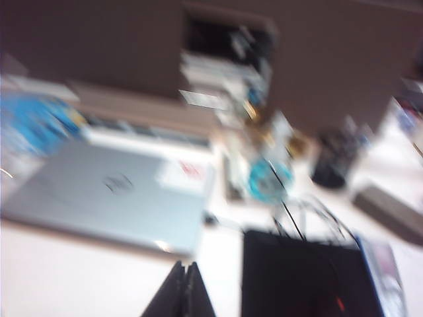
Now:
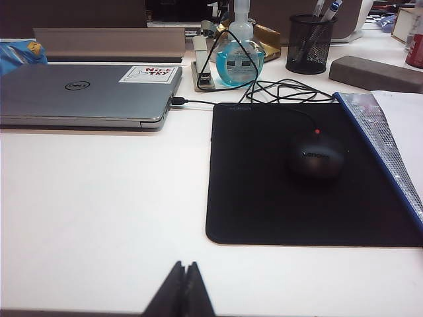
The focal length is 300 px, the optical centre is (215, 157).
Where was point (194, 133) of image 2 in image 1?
[224, 267]
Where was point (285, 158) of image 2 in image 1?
out of view
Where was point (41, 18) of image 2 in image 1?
[86, 78]
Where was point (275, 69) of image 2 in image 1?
[301, 179]
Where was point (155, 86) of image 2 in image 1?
[190, 196]
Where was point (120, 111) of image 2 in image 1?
[158, 233]
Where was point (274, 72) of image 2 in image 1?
[299, 183]
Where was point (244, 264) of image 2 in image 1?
out of view
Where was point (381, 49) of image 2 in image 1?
[401, 163]
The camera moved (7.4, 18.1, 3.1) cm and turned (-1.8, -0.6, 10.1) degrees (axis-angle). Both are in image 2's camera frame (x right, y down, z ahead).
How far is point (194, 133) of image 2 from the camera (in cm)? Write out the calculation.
Match in image 1: (224, 267)
Lens distortion: small
With the camera's turn undone = (224, 267) rotated by (1.8, 0.6, -10.1) degrees = (245, 253)
Shift in y = 253 - 133 = 120 px
Pixels from centre = 253 - 157 = 96 px
Depth = (focal length * move down - pixels from centre * move ahead) / shift = (300 * 18.1 - 96 * 3.1) / 120 = (5430 - 297.6) / 120 = 5132.4 / 120 = 42.8 cm
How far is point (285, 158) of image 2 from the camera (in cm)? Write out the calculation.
Match in image 1: out of view, so can't triangulate
Estimated depth: about 35.7 cm
